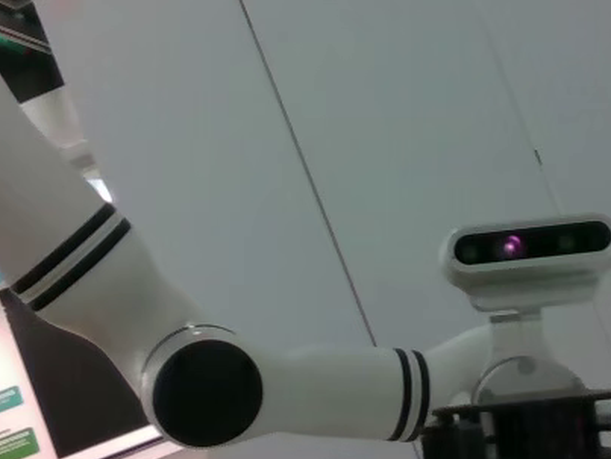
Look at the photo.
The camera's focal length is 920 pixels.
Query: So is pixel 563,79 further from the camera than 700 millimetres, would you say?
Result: Yes
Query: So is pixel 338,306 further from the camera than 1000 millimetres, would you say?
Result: Yes
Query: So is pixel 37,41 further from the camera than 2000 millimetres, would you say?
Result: Yes
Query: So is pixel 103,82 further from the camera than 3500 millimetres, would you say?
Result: No
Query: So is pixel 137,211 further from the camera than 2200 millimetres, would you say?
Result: No
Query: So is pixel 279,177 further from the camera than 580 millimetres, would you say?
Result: Yes
